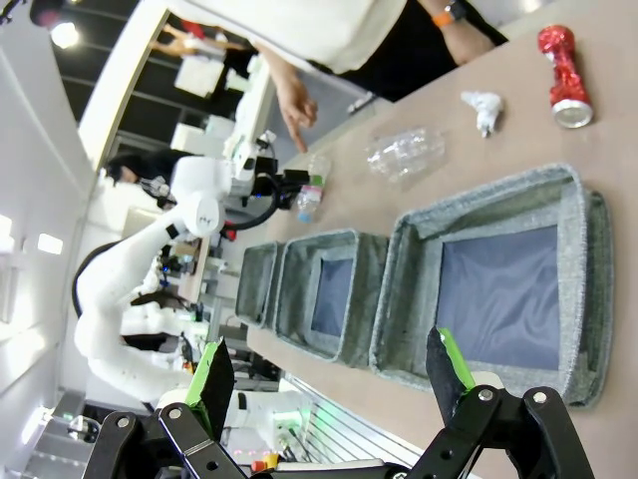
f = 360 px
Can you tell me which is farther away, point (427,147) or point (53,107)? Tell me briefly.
Point (53,107) is farther.

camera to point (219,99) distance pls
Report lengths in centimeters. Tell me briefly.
It's 432.3 centimeters away.

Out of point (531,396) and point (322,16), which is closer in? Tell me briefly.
Point (531,396) is in front.

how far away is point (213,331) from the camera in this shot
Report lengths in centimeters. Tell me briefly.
Looks like 244.9 centimeters.

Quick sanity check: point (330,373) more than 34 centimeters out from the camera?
Yes.

